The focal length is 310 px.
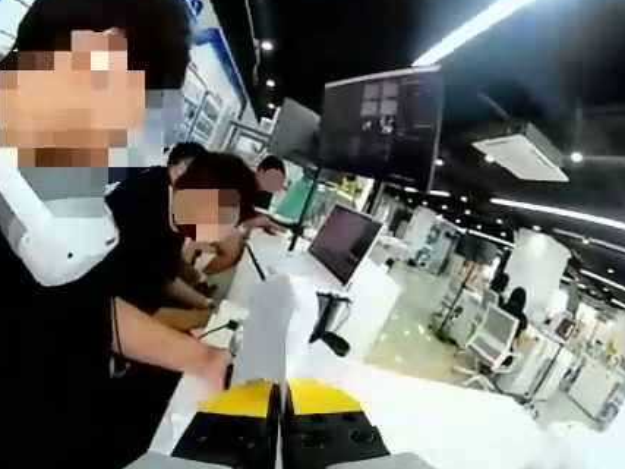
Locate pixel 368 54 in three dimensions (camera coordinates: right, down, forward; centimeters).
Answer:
(67.3, -201.2, 302.4)

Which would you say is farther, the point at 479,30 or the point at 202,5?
the point at 202,5

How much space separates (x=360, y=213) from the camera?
1.029 m

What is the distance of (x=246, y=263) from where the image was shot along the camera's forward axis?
82.22 inches

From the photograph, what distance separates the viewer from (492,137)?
293.5 centimetres

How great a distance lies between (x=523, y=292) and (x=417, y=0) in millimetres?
2890

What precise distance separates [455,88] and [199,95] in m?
2.876

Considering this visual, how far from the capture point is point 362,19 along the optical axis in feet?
7.906

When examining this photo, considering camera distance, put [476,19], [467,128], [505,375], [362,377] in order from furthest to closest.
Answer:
[467,128], [505,375], [476,19], [362,377]

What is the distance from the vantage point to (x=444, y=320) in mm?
4389

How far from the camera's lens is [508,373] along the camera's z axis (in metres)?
2.787

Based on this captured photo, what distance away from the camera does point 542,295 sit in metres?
4.499

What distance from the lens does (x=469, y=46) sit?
205.0 cm

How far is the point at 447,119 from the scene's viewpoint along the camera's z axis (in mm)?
3569

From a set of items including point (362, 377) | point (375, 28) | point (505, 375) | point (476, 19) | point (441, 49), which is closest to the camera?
point (362, 377)

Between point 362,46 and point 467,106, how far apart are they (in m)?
1.354

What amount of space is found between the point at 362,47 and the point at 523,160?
218.8 centimetres

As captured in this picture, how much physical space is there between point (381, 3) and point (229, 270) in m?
2.594

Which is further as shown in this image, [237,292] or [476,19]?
[237,292]

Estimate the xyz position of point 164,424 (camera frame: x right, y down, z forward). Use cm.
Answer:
(-21.4, 28.6, 35.9)

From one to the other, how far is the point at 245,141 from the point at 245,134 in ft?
0.459

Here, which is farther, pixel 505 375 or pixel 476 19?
pixel 505 375

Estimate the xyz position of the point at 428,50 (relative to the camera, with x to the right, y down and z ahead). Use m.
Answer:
(0.968, -1.469, 2.045)
